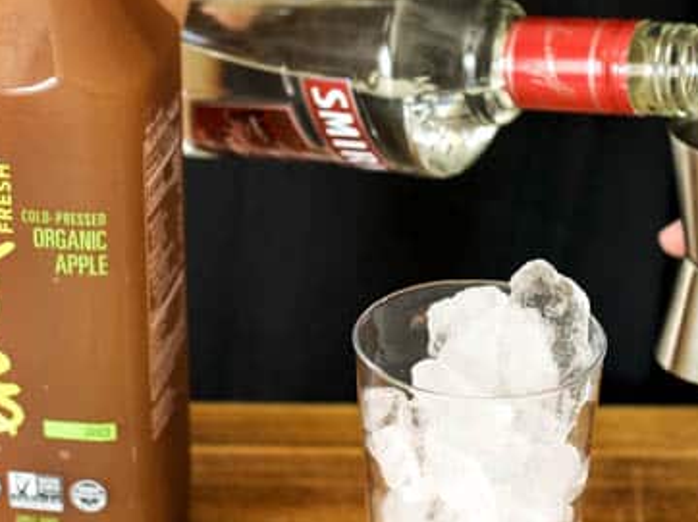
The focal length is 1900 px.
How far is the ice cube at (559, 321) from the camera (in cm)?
78.8
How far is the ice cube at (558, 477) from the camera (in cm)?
74.7
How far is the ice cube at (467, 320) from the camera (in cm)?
79.3
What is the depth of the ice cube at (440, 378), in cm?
74.8
